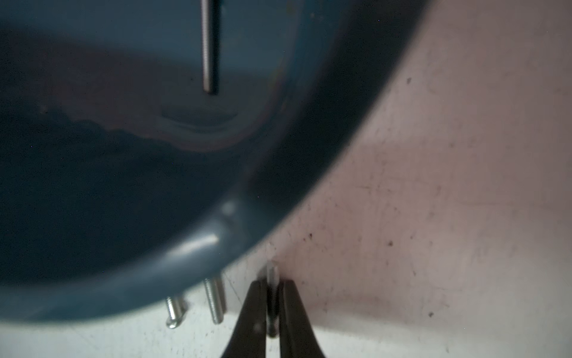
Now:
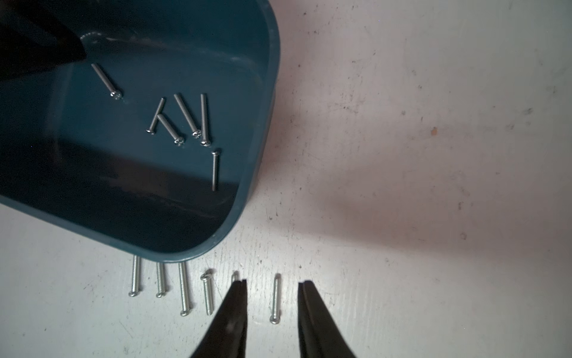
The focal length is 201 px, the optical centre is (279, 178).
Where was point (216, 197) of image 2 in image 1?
[215, 110]
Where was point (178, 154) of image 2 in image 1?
[113, 7]
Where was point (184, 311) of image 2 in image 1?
[173, 317]
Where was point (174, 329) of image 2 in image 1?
[161, 339]
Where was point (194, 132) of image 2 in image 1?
out of view
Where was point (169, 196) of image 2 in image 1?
[112, 110]
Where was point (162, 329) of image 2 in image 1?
[141, 338]
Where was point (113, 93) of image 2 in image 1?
out of view
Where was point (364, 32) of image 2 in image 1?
out of view
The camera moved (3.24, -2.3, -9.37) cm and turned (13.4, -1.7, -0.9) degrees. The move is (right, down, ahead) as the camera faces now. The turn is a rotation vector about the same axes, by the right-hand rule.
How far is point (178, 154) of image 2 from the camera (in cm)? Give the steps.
Match in image 1: (113, 7)
Lens distortion: small, but non-square pixels can throw off triangulation
Estimated depth ~ 18.7 cm
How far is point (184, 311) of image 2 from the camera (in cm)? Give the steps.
Match in image 1: (173, 317)
Lens distortion: small, but non-square pixels can throw off triangulation
Estimated depth ~ 18.0 cm
